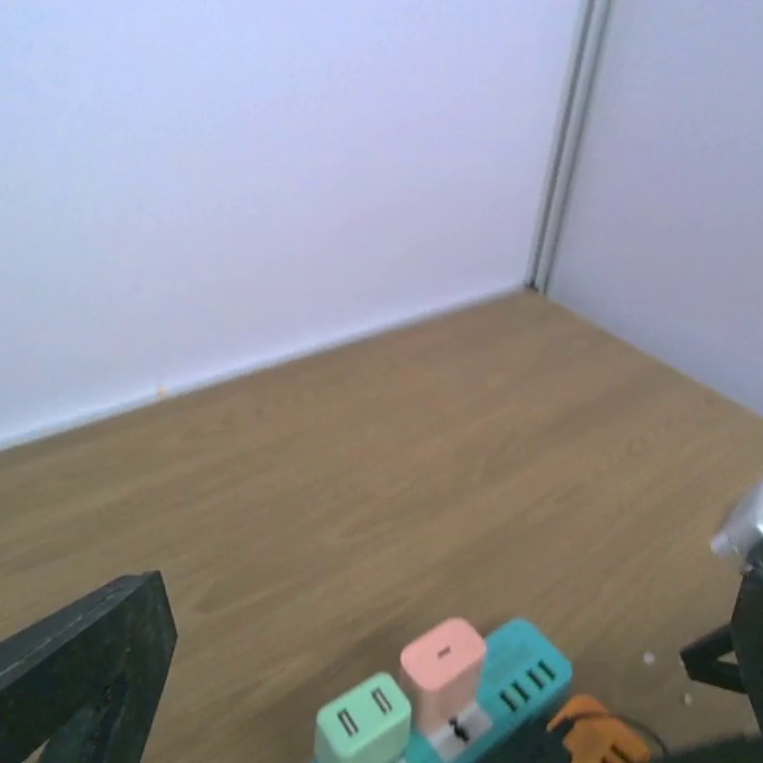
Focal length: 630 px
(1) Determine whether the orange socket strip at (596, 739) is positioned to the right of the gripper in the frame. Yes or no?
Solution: yes
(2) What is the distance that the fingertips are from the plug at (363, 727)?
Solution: 219 mm
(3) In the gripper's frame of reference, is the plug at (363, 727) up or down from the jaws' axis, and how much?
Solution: 184 mm down
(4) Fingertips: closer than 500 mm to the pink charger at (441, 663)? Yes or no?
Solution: yes
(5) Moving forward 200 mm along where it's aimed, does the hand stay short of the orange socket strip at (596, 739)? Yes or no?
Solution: no
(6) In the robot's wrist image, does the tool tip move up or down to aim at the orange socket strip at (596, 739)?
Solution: down
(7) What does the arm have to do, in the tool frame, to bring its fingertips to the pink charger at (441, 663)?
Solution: 4 mm left; 183 mm down; 148 mm forward
